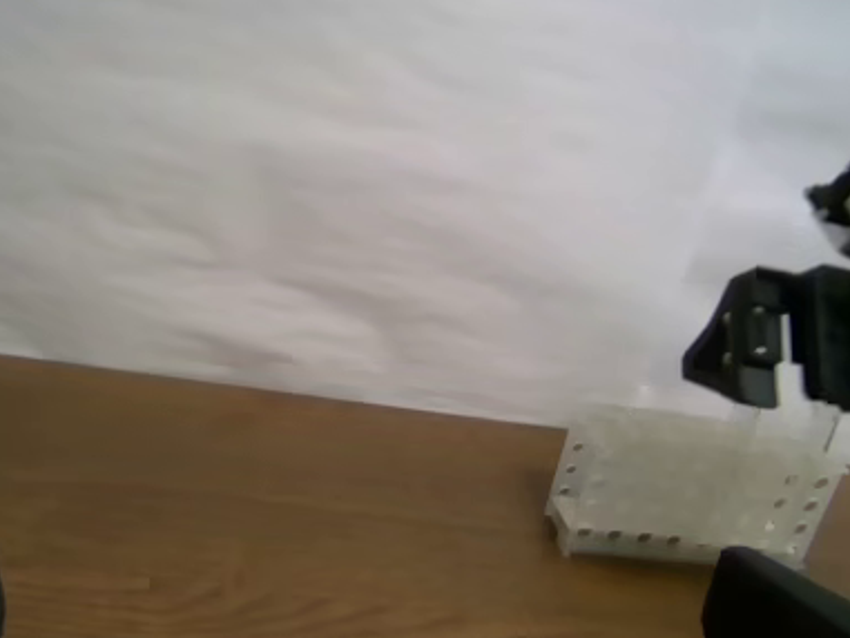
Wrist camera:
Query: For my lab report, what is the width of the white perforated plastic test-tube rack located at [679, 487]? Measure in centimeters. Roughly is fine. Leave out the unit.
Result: 10
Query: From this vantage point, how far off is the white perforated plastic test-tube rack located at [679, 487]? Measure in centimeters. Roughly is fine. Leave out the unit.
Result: 49
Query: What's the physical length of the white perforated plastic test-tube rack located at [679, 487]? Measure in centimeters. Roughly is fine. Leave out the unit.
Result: 19
